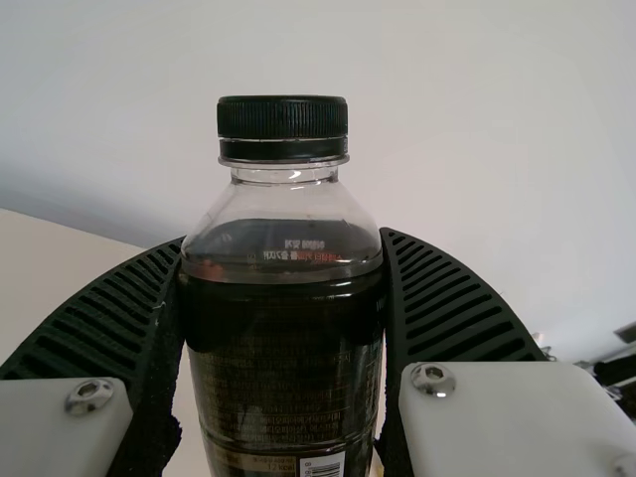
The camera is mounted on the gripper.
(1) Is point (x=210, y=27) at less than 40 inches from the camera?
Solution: Yes.
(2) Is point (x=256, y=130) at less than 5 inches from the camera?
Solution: Yes.
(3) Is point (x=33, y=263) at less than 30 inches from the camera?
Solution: Yes.
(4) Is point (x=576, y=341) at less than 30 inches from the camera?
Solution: No.
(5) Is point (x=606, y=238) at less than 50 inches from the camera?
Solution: Yes.
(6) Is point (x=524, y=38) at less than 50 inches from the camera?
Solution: Yes.
